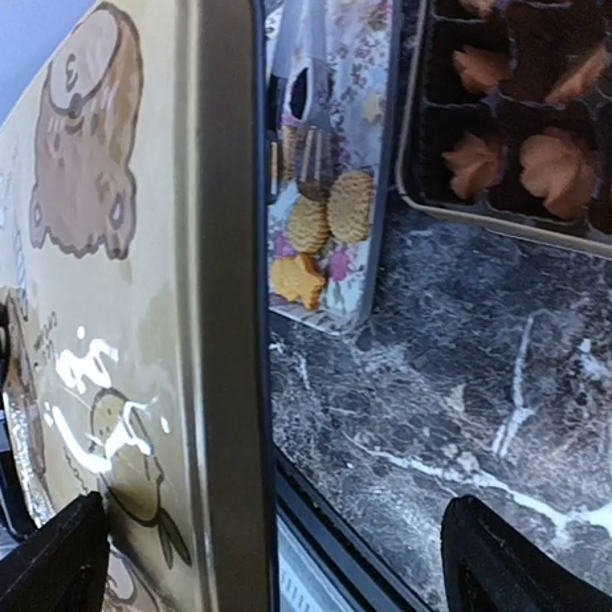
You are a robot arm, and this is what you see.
1. Copying the photo's arrangement of the round cookie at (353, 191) and the lid onto a shelf, which side would the lid occupy, left or right?
left
2. Once the image is turned upside down by a half-turn rotation, is the round cookie on the right or left of the lid?
left
3. With focus locked on the lid, does the round cookie sit in front of the focus or behind the focus?
behind the focus
4. Pulled directly away from the camera, would the round cookie lead the way ahead of the lid?
yes
